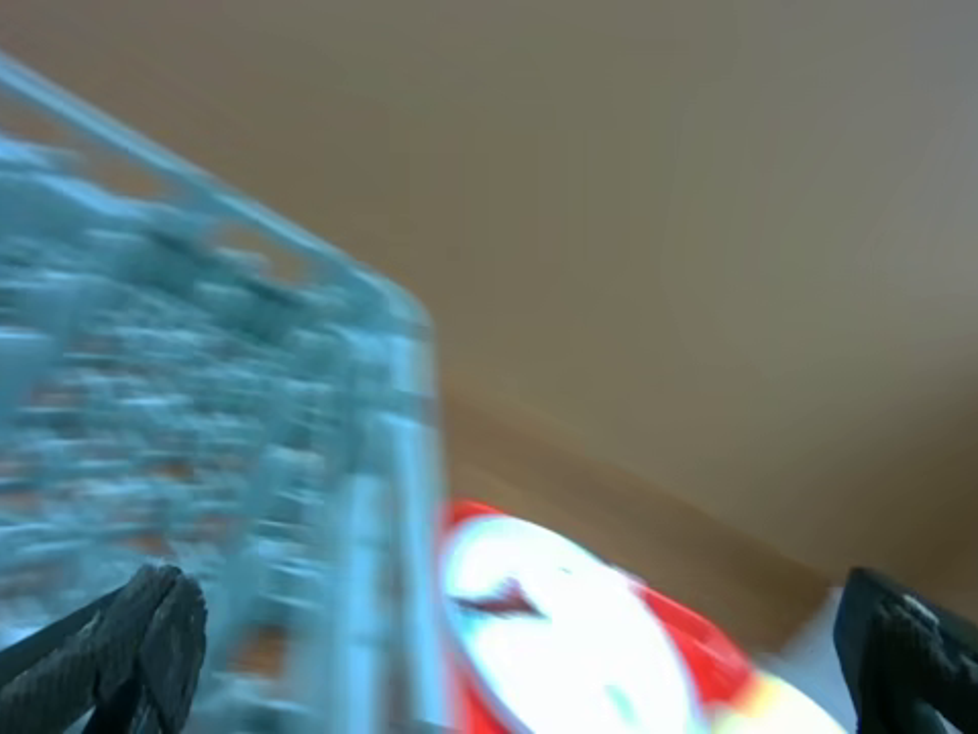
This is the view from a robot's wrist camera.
For the TCP to aim directly at the plate seen at (561, 633), the required in-plane correction is 1.1 in to the right and 11.0 in down.
Looking down the gripper's axis, the fingertips are behind the plate seen at (561, 633) by 9.7 in.
Distance from the fingertips to the rack seen at (115, 368): 13.7 in.
